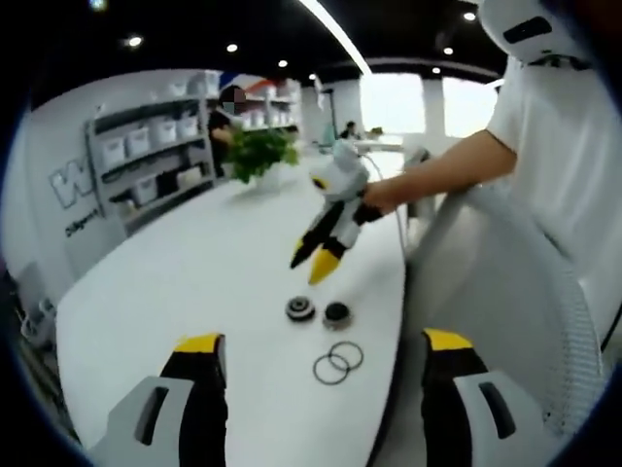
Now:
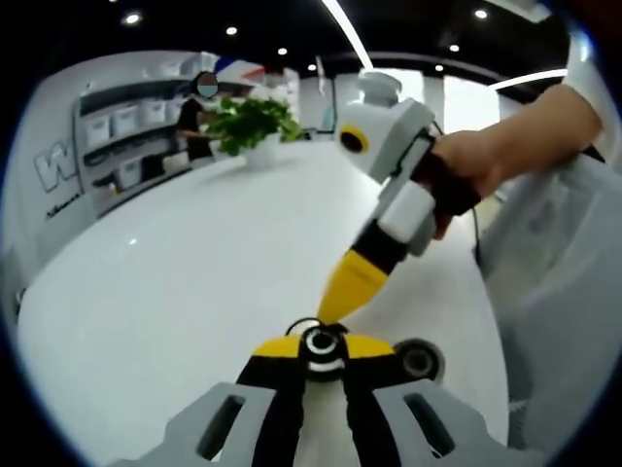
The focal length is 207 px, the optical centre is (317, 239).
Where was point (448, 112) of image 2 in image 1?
[448, 113]
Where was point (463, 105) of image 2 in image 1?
[461, 105]
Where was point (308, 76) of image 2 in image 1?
[309, 85]
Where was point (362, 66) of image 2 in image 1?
[361, 73]
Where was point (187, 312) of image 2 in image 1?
[231, 297]
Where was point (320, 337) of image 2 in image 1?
[296, 301]
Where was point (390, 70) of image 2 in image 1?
[389, 76]
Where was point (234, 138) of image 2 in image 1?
[244, 168]
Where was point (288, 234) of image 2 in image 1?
[287, 251]
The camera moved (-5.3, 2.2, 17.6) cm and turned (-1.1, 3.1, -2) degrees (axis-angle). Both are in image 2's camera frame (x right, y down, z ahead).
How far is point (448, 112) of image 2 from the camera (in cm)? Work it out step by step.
Same point in image 1: (448, 113)
Lens distortion: too large to triangulate
Estimated depth ≈ 341.8 cm
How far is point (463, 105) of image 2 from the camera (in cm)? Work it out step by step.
Same point in image 1: (461, 105)
Lens distortion: too large to triangulate
Estimated depth ≈ 316.3 cm
